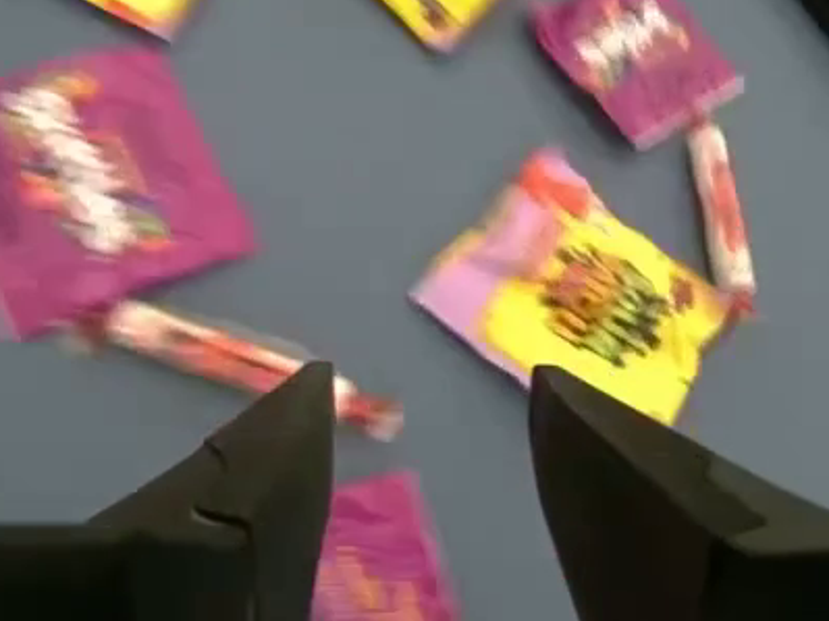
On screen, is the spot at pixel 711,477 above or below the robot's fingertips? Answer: below
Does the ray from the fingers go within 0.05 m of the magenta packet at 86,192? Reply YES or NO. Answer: NO
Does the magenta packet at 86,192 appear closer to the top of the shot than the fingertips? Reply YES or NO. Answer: YES
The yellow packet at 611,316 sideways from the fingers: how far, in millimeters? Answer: right: 63 mm
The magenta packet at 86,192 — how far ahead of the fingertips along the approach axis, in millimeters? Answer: 92 mm
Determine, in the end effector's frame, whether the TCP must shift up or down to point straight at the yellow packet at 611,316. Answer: down
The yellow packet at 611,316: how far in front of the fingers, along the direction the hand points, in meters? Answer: 0.10 m
